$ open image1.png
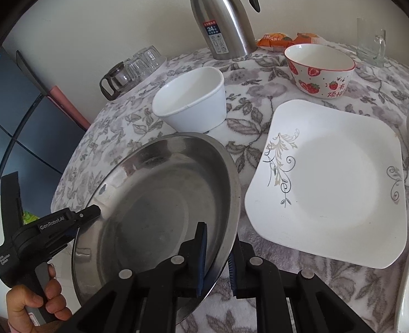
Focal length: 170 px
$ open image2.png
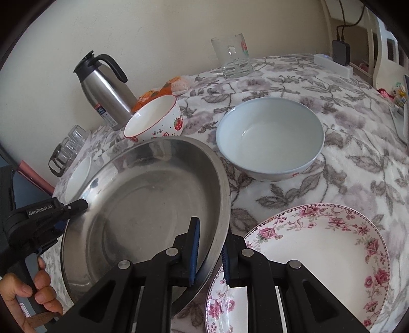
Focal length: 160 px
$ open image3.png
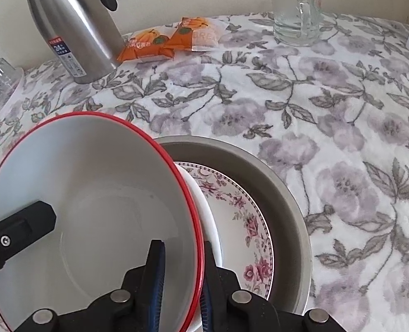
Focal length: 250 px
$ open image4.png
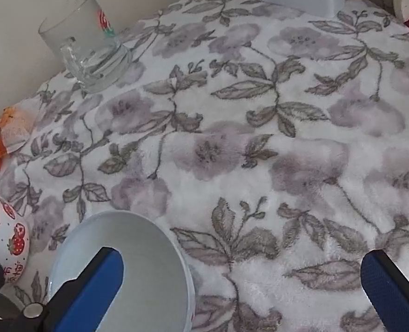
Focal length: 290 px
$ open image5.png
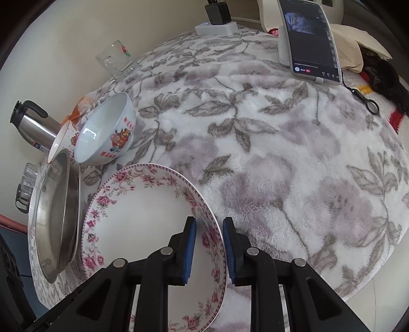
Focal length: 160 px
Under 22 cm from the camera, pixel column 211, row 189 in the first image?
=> yes
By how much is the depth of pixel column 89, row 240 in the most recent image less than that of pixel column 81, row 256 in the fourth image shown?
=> 4.8 cm
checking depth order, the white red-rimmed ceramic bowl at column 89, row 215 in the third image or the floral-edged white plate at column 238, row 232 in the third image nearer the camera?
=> the white red-rimmed ceramic bowl
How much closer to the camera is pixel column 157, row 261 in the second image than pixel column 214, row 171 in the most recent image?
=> 7.8 cm
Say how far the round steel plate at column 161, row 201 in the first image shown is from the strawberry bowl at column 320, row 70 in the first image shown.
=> approximately 25.7 cm
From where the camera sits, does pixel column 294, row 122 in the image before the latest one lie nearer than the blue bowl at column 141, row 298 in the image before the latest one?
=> no
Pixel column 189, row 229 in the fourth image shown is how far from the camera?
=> approximately 22.1 cm
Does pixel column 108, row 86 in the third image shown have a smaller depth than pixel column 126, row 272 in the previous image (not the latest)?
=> no
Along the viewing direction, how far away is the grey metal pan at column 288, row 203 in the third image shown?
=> approximately 18.8 cm
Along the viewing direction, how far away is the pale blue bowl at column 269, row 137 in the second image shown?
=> approximately 17.7 cm
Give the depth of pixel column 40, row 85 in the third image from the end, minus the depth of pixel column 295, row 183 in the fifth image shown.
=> 37.5 cm
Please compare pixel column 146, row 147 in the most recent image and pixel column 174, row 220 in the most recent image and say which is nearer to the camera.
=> pixel column 174, row 220 in the most recent image
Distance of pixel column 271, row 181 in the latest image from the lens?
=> approximately 12.8 cm
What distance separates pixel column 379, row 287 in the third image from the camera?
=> approximately 18.4 cm
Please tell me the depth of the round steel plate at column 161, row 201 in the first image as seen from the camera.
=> approximately 19.1 cm
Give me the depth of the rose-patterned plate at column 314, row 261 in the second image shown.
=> approximately 10.8 cm
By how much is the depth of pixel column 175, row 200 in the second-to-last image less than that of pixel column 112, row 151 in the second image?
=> 11.6 cm
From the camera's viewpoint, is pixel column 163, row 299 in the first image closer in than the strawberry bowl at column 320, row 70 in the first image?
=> yes
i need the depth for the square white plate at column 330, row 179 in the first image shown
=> approximately 13.9 cm
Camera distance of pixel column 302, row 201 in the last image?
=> approximately 11.4 cm
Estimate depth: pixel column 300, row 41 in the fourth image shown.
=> approximately 28.2 cm
